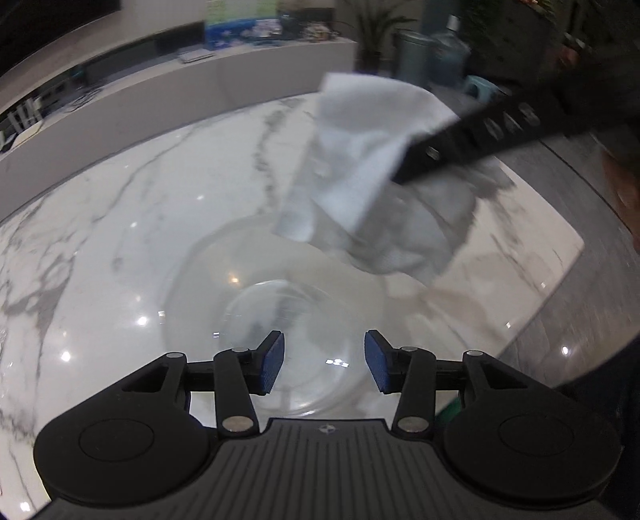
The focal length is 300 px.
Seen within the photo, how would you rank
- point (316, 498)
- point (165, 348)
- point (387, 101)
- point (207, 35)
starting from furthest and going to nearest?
point (207, 35)
point (165, 348)
point (387, 101)
point (316, 498)

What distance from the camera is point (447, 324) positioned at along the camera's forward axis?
276 mm

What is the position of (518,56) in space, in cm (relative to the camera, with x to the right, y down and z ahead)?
(177.4, -193.8, 178.6)

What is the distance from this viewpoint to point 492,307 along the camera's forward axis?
0.290 meters

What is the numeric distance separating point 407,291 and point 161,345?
9.82 inches

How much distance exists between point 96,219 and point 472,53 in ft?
8.226

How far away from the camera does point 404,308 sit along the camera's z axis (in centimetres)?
28.5

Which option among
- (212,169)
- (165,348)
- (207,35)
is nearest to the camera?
(165,348)

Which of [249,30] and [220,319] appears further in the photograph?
[249,30]

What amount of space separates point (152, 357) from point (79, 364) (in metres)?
0.095

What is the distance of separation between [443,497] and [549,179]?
191.2 cm

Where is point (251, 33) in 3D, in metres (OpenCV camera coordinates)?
(-0.382, -1.206, 1.156)

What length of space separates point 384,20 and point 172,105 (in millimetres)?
1266

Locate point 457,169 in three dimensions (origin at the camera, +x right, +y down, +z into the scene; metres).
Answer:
(0.066, -0.048, 0.134)

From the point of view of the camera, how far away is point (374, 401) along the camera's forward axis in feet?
0.755

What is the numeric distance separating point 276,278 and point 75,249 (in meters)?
0.294

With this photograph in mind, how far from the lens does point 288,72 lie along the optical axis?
1.307 m

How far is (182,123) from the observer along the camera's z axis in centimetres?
122.4

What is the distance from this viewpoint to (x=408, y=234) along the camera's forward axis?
0.160 metres

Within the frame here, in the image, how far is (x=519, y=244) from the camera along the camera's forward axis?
349 millimetres

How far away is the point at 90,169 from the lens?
0.403 m

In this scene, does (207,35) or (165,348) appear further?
(207,35)

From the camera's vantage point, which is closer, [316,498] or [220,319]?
[316,498]
